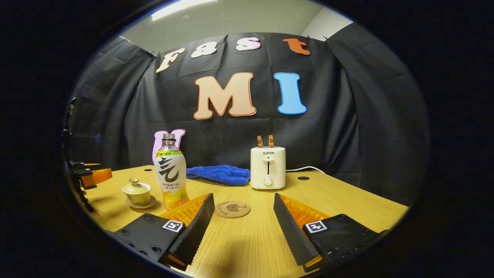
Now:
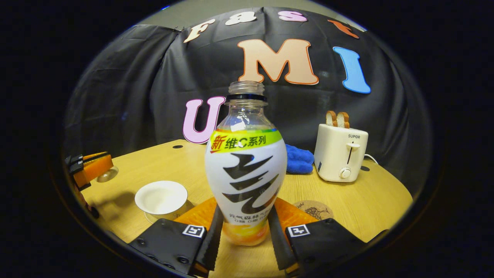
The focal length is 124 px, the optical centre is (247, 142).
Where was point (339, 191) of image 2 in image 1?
[264, 196]
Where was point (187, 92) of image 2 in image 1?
[155, 123]
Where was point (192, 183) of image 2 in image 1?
[157, 192]
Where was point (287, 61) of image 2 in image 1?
[231, 96]
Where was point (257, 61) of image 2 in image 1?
[208, 98]
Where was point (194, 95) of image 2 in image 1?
[161, 127]
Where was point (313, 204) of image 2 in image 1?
[234, 202]
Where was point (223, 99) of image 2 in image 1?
[182, 131]
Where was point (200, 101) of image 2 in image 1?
[165, 132]
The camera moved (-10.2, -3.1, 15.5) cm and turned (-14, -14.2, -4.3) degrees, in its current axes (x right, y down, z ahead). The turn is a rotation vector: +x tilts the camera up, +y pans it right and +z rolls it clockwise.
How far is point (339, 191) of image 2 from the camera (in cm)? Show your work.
Match in image 1: (264, 196)
Lens distortion: too large to triangulate
Depth ≈ 23.4 cm
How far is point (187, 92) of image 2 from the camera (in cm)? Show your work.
Match in image 1: (155, 123)
Lens distortion: too large to triangulate
Depth ≈ 75.6 cm
